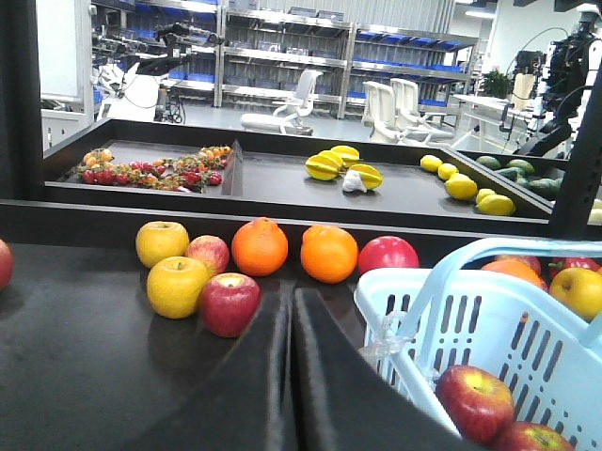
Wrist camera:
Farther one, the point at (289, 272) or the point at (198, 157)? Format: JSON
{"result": "point at (198, 157)"}
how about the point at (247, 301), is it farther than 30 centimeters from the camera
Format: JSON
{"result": true}
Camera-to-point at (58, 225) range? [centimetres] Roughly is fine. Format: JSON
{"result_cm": 77}
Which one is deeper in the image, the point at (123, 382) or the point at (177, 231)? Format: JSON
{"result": "point at (177, 231)"}
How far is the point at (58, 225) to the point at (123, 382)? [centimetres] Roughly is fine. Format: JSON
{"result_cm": 38}
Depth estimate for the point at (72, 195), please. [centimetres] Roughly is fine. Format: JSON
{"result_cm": 85}
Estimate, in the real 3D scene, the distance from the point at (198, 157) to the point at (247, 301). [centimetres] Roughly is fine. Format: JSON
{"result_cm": 83}
